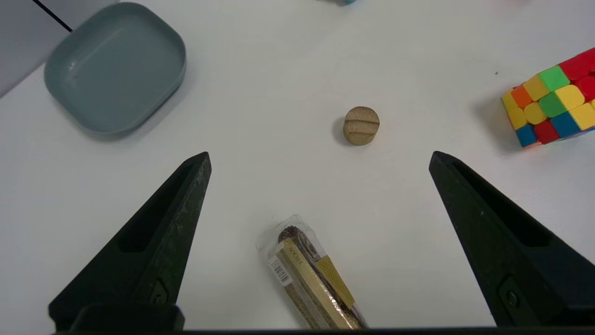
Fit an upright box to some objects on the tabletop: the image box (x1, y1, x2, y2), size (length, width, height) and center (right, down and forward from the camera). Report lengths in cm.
1. clear plastic wrapped package: [257, 214, 367, 329]; [10.4, 4.7, 3.7]; [1.0, 9.0, 24.8] cm
2. small blue object: [516, 125, 537, 147]; [1.6, 0.7, 1.8]; [20.7, -2.7, 27.2] cm
3. wooden cylinder: [344, 107, 380, 146]; [3.1, 3.0, 2.1]; [5.9, -3.7, 28.5] cm
4. gray plastic tray: [45, 3, 186, 134]; [13.7, 13.7, 2.2]; [-19.1, -10.6, 32.3] cm

